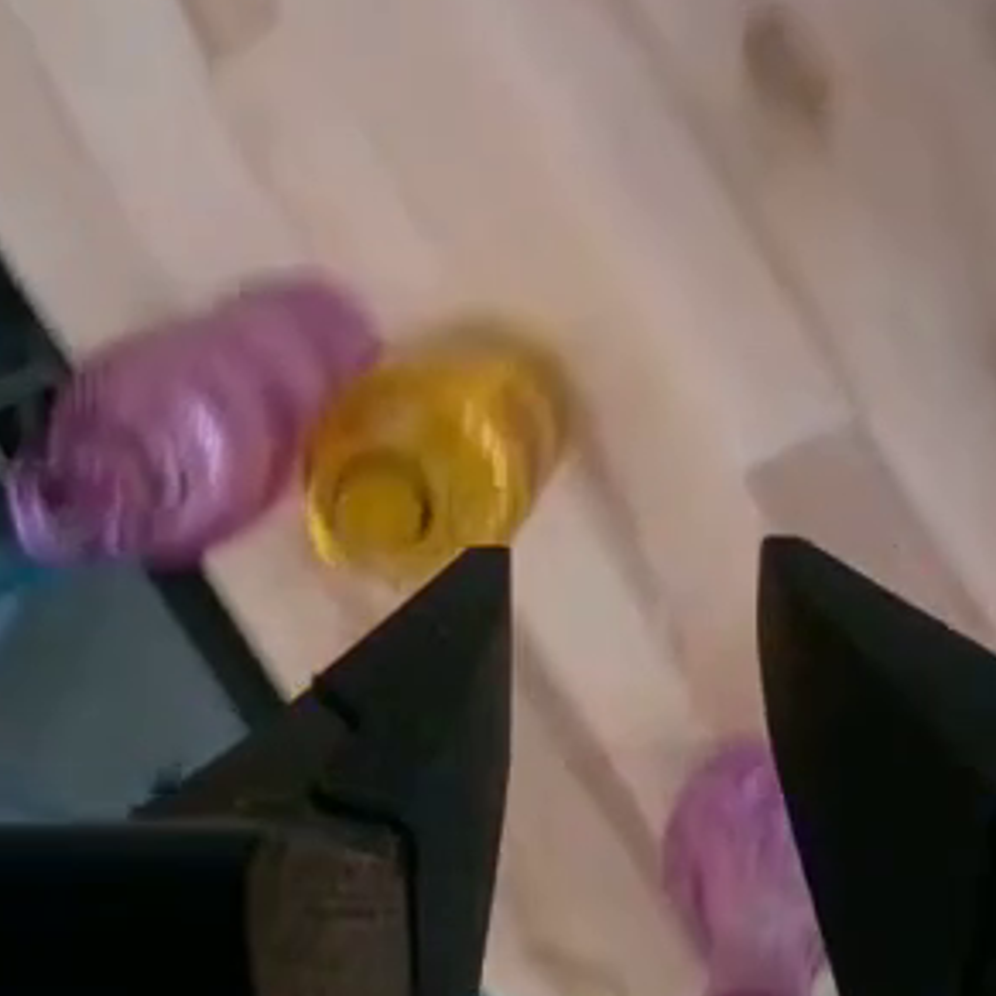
- A person facing the same way as the camera: which side of the ribbed pink vase @ [155, 470] is the yellow vase @ [436, 436] on for them, left or right?
- right
- Suppose the ribbed pink vase @ [155, 470] moved straight down the image without any sideways drift. Would it end up in the right half of the frame?
- no
